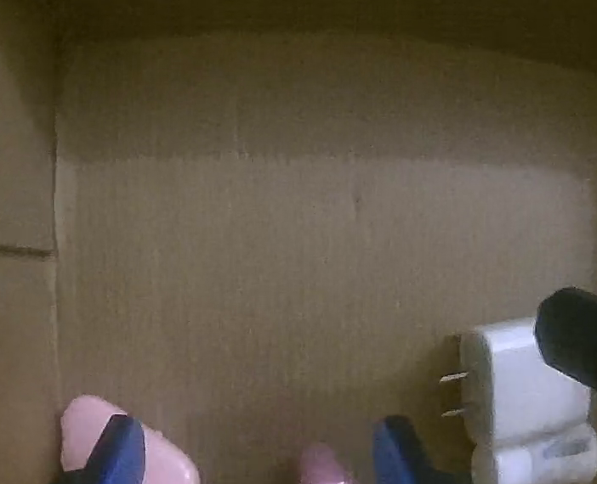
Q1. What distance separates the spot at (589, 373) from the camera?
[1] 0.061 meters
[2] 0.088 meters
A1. [2]

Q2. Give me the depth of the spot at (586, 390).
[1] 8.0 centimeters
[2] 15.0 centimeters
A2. [2]

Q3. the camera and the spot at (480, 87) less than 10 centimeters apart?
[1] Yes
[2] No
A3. [2]

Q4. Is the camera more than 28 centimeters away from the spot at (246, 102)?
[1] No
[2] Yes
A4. [1]

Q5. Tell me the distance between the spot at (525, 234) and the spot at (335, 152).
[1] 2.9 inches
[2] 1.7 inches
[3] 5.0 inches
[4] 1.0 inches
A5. [1]

